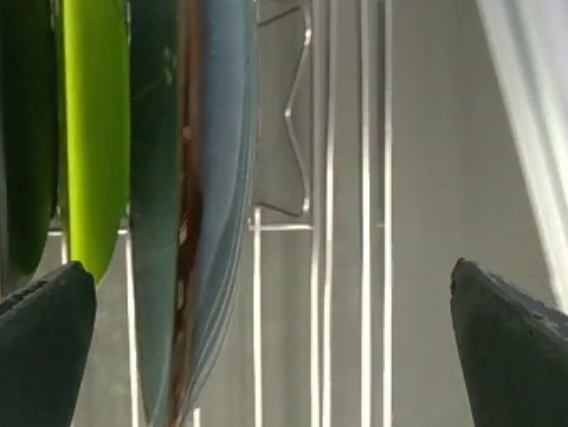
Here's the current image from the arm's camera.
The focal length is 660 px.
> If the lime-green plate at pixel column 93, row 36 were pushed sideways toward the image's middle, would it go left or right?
Right
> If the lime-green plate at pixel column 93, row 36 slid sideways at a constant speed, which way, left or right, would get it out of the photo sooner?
Left
